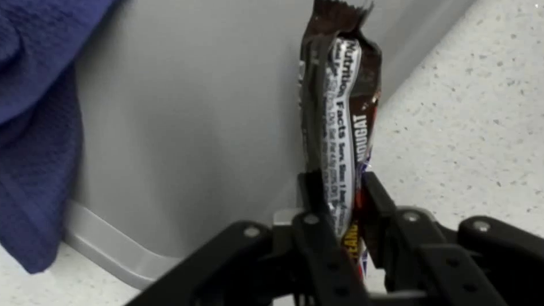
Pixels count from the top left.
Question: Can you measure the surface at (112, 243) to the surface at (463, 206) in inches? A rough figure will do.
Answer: About 9 inches.

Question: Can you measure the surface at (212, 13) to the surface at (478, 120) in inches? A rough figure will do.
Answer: About 6 inches.

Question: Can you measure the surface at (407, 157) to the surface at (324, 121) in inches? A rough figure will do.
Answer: About 5 inches.

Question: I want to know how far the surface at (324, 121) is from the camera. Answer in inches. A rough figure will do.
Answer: 6 inches.

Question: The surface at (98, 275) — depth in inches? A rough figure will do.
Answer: Somewhere near 12 inches.

